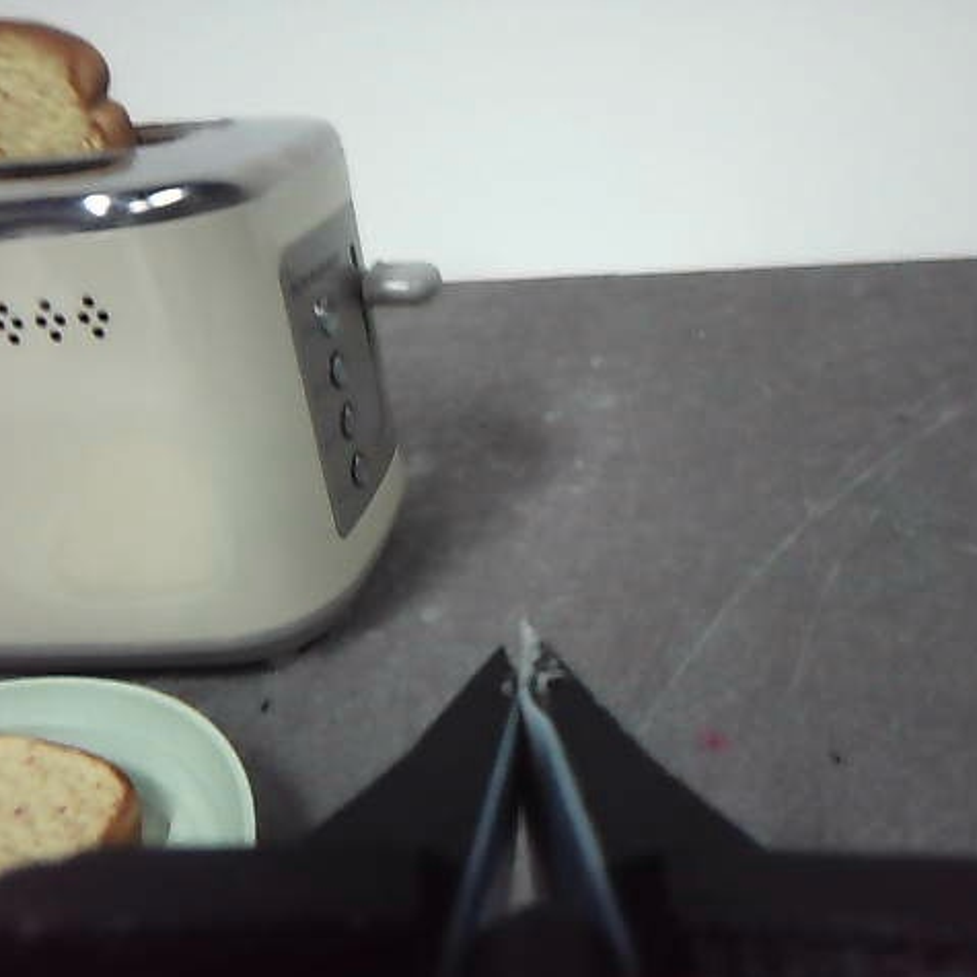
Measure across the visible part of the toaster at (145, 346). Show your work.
Real span ~ 20.8 cm
Endpoints: (145, 124), (145, 665)
Apparent span = 665 - 124 = 541 px
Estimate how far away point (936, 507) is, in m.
0.409
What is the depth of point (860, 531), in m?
0.396
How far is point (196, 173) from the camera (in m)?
0.276
